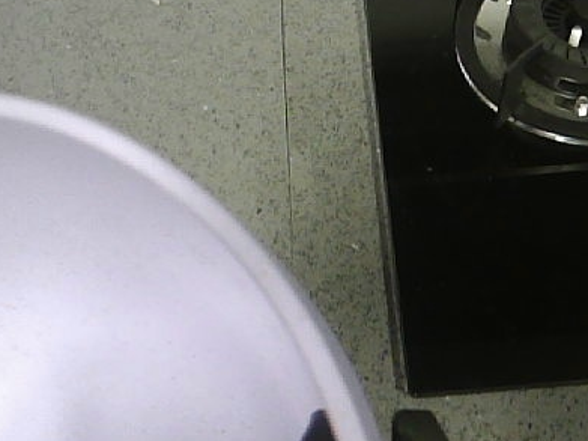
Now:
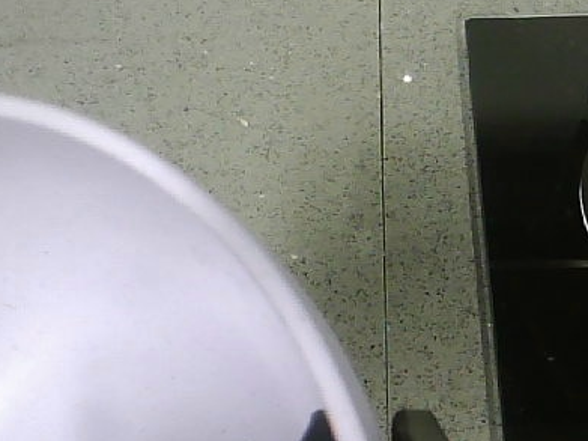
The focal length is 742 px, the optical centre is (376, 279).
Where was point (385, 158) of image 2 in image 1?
[283, 27]
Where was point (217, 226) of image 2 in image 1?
moved
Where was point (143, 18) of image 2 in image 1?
out of view
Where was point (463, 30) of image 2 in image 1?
out of view
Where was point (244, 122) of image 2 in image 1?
[154, 6]
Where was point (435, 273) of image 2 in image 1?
[330, 114]
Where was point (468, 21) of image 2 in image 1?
out of view
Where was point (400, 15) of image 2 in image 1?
out of view
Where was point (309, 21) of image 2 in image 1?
out of view
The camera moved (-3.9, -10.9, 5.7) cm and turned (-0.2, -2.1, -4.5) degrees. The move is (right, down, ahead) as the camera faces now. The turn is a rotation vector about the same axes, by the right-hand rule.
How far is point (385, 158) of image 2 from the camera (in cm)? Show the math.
In image 1: (283, 27)
Lens distortion: small
With the camera's turn undone = (283, 27) rotated by (0.2, 2.1, 4.5) degrees = (330, 20)
Disparity in y = 20 - 158 = -138 px
Pixels from centre = 20 - 279 = -259 px
Depth = (focal length × move down - pixels from centre × move ahead) / disparity = (742 × (-10.9) - (-259) × 5.7) / (-138) = (-8087.8 - (-1476.3)) / (-138) = -6611.5 / (-138) = 47.9 cm
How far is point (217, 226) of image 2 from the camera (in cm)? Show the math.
In image 1: it moved, so can't triangulate
Estimated depth ≈ 11.3 cm
